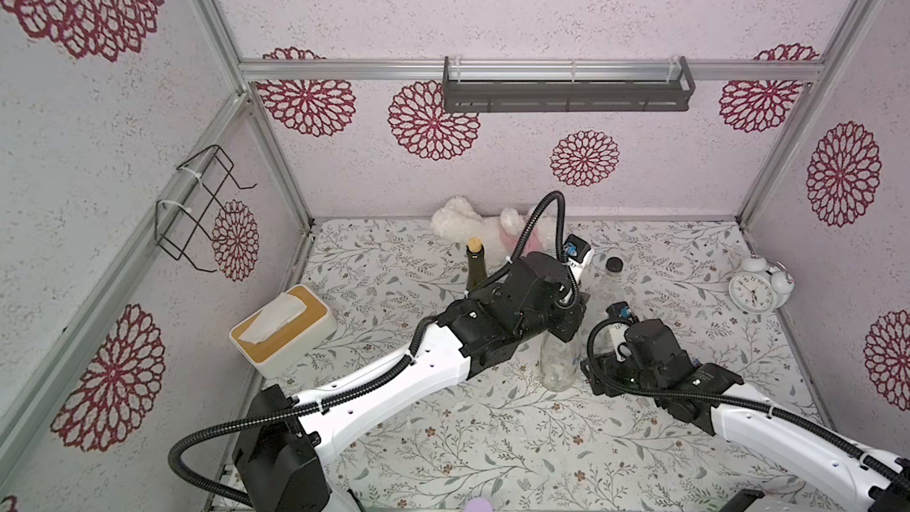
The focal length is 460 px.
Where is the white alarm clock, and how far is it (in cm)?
(758, 286), 99.9 cm
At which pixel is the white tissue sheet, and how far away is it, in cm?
(283, 308), 99.0 cm
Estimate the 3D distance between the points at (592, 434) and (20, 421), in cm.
80.6
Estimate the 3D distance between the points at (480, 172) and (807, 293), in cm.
78.2
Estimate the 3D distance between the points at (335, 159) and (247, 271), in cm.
33.1
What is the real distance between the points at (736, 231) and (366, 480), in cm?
105.6
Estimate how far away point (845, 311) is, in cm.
92.2
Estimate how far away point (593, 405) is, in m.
0.918
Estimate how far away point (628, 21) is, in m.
0.894
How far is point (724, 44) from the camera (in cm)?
92.7
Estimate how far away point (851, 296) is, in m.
0.919
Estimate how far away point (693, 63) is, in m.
0.937
